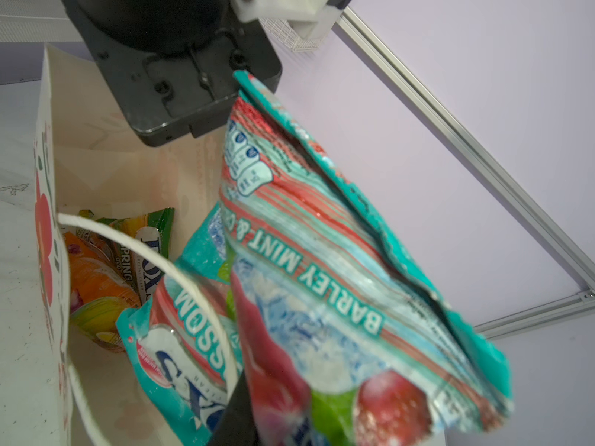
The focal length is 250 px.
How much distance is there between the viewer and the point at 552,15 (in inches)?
15.59

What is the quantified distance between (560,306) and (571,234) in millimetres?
193

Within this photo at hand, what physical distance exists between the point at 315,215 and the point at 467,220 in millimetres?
667

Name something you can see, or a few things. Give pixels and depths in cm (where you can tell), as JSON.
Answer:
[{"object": "orange packet", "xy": [99, 278], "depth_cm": 22.7}, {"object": "cord handle", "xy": [165, 262]}]

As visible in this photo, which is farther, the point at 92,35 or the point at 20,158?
the point at 20,158

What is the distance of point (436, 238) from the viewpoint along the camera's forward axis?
65.4 centimetres

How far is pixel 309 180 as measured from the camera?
0.069 m

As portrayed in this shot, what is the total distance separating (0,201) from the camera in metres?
0.323

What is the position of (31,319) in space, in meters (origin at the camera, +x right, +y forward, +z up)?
(-0.319, 0.287, -0.107)

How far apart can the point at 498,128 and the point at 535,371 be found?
0.532m

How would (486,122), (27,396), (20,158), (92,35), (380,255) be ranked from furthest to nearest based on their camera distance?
(486,122) > (20,158) > (27,396) > (92,35) > (380,255)

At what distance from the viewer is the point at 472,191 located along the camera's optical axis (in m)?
0.570

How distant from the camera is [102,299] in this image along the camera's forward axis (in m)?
0.218

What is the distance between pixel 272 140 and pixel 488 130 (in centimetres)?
58.7

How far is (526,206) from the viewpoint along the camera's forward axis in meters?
0.532

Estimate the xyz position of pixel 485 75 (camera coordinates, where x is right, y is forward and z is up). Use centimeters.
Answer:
(33.6, 45.7, 24.9)

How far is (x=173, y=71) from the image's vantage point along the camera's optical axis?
9.6 centimetres
